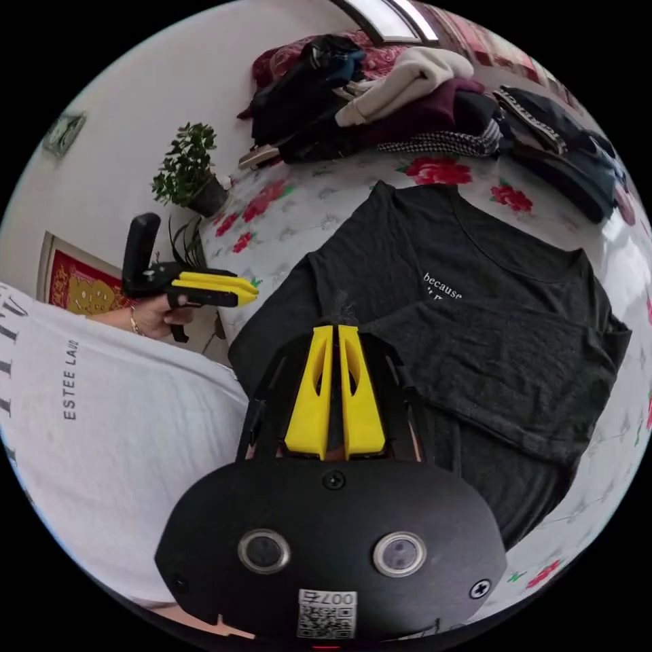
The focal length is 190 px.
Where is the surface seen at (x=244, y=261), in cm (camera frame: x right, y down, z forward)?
(-20.6, -17.5, 43.0)

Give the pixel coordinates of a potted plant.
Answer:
(186, 170)

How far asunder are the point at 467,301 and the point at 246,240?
53.2cm

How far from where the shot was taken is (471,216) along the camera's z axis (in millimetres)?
207

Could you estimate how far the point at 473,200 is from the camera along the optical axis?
0.214 meters

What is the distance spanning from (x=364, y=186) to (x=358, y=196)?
1.49 inches

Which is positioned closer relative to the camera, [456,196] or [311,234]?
[456,196]

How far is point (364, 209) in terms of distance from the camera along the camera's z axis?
0.281m

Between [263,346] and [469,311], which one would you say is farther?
[263,346]

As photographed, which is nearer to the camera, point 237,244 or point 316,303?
point 316,303

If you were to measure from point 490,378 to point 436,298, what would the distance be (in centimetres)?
11.1

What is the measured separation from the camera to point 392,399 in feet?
0.235

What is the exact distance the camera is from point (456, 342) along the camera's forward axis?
0.181m

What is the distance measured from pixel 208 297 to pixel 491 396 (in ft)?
1.048

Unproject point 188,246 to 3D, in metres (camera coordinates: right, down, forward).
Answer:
(-0.797, -0.493, 0.856)

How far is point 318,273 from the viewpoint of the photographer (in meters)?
0.290

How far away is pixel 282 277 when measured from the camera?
344mm

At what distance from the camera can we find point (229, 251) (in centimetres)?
49.5
